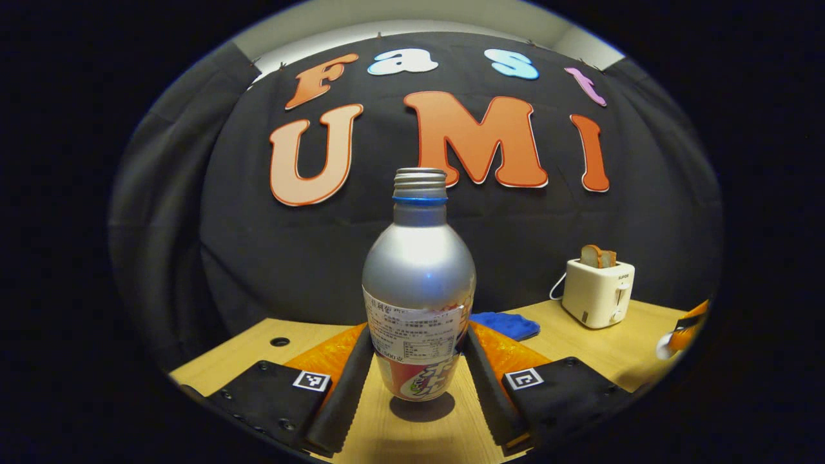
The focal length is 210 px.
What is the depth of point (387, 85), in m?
0.435
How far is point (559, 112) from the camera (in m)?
0.404
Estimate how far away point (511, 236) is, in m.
0.448
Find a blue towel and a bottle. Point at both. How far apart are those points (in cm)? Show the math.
Blue towel: at (508, 324), depth ≈ 37.9 cm
Bottle: at (419, 266), depth ≈ 8.8 cm
Difference across the image ≈ 29.2 cm
Depth difference = 37.9 - 8.8 = 29.1 cm
Total distance = √(difference across the image² + depth difference²) = √(29.2² + 29.1²) = 41.2 cm
